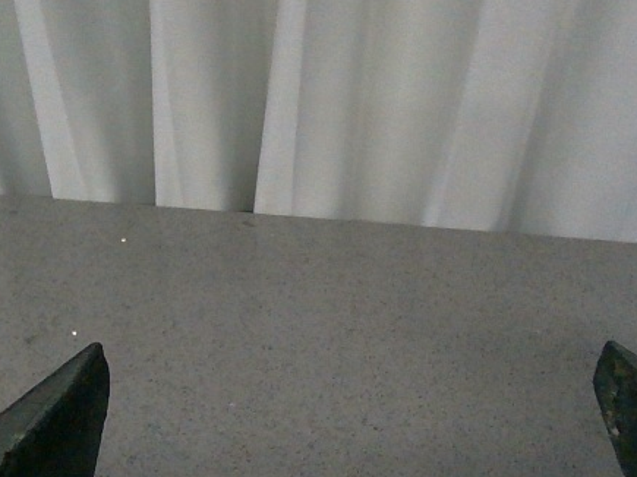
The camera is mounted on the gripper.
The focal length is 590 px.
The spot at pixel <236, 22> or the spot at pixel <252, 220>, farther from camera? The spot at pixel <252, 220>
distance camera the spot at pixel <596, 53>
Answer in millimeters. Around 578 mm
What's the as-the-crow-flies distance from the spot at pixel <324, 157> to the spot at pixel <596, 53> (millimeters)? Around 290 mm
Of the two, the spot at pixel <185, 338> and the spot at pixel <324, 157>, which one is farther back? The spot at pixel <324, 157>
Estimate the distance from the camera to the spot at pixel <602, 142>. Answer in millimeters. Around 626 mm
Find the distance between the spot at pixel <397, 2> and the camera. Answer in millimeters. Around 579 mm
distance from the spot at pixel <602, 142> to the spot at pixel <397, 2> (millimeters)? Around 262 mm
